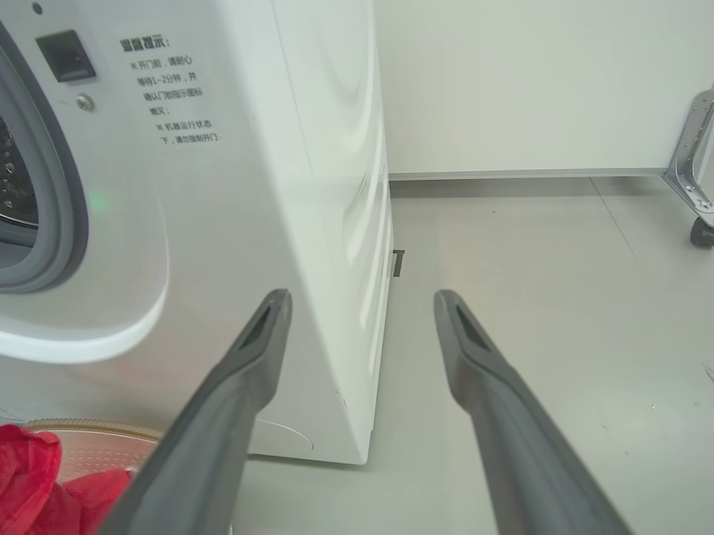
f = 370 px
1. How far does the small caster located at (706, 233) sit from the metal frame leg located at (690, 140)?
19.9cm
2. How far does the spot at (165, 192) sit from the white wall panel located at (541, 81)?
77.1cm
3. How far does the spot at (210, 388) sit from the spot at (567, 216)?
93.4cm
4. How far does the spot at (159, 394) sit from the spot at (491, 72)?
78.4cm
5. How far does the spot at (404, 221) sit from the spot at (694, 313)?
57.7cm
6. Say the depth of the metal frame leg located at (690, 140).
75.0cm
